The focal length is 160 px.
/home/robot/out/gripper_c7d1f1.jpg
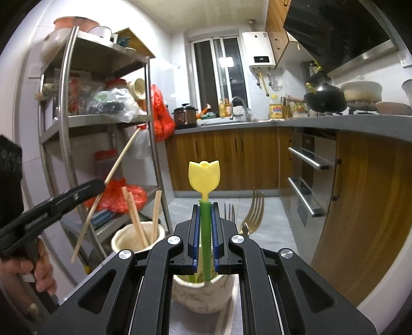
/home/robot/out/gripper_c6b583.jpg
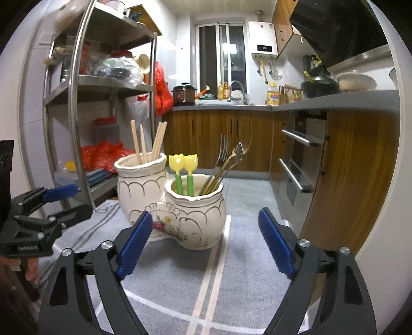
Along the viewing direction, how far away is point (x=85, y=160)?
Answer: 56.8 cm
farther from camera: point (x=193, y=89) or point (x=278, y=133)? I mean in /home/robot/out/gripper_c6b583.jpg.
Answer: point (x=193, y=89)
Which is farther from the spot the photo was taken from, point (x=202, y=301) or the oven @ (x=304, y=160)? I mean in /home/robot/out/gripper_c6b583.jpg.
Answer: the oven @ (x=304, y=160)
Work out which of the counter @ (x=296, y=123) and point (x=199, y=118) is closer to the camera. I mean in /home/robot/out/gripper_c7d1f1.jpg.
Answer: the counter @ (x=296, y=123)
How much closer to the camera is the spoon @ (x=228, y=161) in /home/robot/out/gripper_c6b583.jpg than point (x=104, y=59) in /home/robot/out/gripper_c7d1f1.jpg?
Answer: 32.0 cm
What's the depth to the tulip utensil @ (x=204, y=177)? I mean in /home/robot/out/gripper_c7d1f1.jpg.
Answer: 12.2 cm
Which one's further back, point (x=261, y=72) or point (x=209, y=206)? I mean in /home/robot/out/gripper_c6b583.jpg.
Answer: point (x=261, y=72)
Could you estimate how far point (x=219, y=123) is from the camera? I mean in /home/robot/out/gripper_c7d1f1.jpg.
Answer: 197.1 cm
